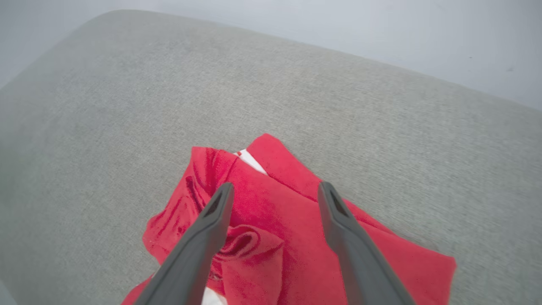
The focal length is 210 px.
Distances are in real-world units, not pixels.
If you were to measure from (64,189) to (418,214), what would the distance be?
37.9 cm

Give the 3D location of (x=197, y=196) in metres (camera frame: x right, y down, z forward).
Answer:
(-0.060, 0.037, 0.174)

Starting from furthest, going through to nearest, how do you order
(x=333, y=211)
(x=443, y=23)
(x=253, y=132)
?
(x=443, y=23), (x=253, y=132), (x=333, y=211)

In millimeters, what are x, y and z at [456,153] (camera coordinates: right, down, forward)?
(188, 1, 206)

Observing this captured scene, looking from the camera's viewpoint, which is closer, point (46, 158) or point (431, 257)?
point (431, 257)

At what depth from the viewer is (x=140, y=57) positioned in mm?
349

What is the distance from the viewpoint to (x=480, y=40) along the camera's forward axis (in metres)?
0.334

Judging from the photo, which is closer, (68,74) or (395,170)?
(395,170)

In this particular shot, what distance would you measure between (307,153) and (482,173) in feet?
0.552

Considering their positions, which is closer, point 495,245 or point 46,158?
point 495,245

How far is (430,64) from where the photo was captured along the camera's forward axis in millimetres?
404

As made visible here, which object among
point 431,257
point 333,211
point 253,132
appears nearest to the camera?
point 333,211

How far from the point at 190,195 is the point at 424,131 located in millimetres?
245

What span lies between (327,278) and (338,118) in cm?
16.0

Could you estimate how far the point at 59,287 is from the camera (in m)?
0.199

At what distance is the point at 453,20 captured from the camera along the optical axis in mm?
333

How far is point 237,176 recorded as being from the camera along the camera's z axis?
189 millimetres

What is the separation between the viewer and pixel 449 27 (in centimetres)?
34.4

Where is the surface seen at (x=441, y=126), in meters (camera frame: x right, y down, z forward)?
(0.186, -0.028, 0.224)

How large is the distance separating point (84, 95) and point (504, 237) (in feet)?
1.745

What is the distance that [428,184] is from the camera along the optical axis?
0.628ft

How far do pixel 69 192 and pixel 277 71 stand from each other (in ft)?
0.977

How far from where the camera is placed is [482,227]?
169mm
